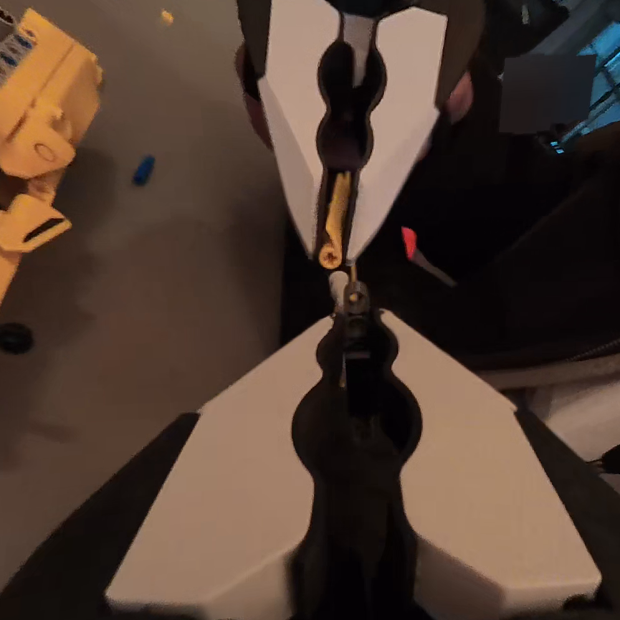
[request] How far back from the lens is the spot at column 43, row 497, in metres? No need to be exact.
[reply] About 0.15 m from the camera.
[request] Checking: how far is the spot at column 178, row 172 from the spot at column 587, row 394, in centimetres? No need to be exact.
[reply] Approximately 29 cm.
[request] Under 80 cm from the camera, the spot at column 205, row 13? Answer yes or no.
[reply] Yes.
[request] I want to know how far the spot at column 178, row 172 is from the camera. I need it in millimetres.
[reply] 301 mm, roughly.
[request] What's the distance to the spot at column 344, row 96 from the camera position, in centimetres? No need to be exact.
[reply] Depth: 23 cm.
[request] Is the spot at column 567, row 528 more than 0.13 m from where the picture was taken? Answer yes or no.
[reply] No.
